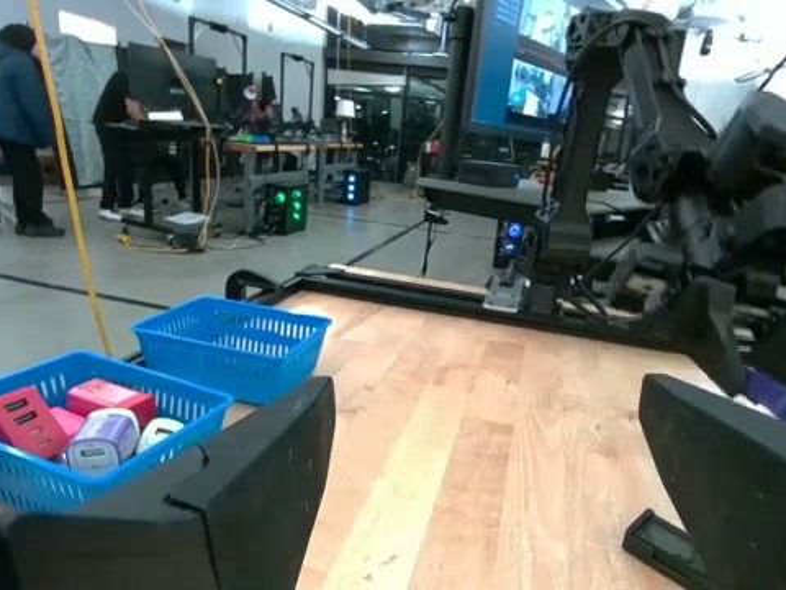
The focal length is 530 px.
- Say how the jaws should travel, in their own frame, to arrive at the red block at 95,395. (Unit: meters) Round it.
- Left: 0.25 m / down: 0.13 m / forward: 0.23 m
